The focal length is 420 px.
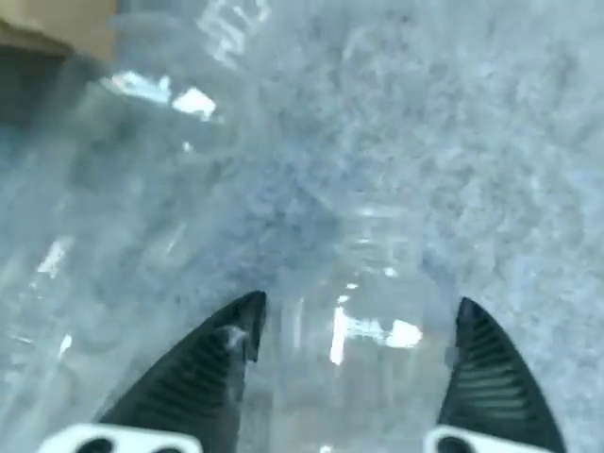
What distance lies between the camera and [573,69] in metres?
0.108

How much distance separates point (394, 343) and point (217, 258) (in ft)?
0.186

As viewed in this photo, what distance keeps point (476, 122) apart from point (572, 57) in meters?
0.028

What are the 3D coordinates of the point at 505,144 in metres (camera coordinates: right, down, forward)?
(0.050, -0.022, 0.112)

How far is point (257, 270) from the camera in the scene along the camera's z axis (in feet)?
0.385

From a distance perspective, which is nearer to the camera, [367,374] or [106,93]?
[106,93]

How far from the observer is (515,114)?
0.110 m

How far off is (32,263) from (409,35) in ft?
0.375

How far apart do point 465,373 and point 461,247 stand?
0.037 meters

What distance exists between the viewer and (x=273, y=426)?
0.426ft

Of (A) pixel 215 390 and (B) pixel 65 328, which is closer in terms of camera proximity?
(A) pixel 215 390

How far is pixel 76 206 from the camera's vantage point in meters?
0.111

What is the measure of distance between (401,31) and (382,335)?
0.082 meters

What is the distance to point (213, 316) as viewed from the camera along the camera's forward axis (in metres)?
0.108

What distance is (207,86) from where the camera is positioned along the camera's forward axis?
105mm

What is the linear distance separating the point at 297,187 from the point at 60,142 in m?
0.060

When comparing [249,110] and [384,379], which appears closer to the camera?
[249,110]

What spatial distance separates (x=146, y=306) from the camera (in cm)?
11.8

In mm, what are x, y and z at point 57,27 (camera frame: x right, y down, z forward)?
(-43, -33, 71)

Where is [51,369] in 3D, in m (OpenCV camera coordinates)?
(-0.075, 0.041, 0.122)

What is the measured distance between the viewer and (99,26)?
0.090 meters
